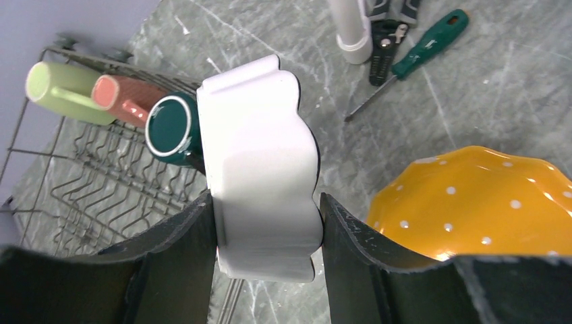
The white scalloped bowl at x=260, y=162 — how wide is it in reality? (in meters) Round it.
About 0.05 m.
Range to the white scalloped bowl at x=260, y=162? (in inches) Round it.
Its depth is about 5 in.
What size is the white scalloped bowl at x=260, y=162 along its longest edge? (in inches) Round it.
I make the white scalloped bowl at x=260, y=162 about 4 in.
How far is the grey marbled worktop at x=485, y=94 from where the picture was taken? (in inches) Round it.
Roughly 12 in.
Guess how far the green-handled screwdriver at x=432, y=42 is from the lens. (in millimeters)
The depth is 300 mm.
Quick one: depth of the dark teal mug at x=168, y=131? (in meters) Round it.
I'd say 0.32 m.
